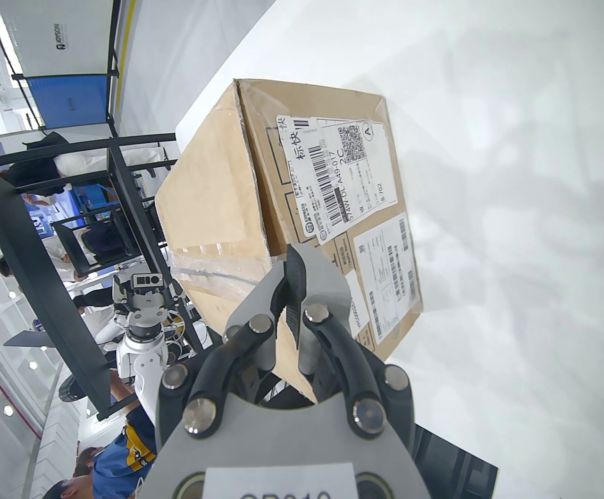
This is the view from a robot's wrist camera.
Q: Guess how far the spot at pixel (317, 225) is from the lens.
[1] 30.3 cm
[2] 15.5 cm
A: [2] 15.5 cm
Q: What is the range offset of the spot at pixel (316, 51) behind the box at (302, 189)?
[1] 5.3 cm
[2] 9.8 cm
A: [2] 9.8 cm
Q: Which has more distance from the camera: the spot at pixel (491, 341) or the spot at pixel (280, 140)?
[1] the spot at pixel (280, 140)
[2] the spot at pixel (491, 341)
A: [2] the spot at pixel (491, 341)
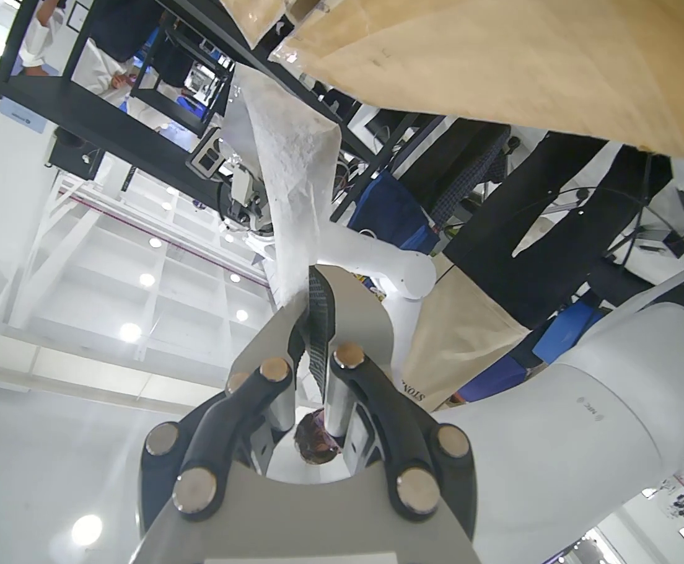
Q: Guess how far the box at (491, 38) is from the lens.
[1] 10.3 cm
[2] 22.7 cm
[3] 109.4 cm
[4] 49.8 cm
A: [1] 10.3 cm
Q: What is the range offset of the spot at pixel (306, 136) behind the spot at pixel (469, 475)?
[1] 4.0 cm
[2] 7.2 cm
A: [1] 4.0 cm
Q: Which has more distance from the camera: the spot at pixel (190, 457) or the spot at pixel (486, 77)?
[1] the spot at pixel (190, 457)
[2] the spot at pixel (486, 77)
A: [2] the spot at pixel (486, 77)
